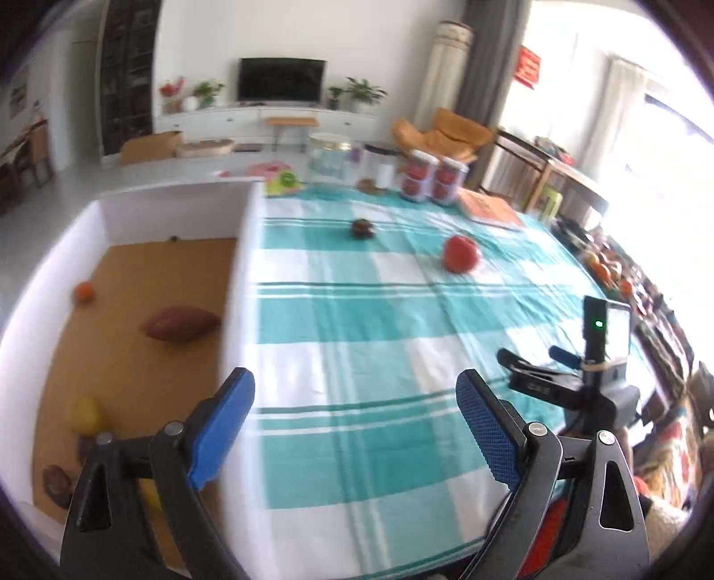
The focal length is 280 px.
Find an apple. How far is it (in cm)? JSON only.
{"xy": [461, 253], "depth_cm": 42.6}
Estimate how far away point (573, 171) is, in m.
1.541
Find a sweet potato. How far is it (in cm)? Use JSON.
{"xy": [180, 325], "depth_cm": 25.2}
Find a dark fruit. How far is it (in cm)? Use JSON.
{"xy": [363, 228], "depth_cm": 45.4}
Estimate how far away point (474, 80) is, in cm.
190.1
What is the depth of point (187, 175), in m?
1.731
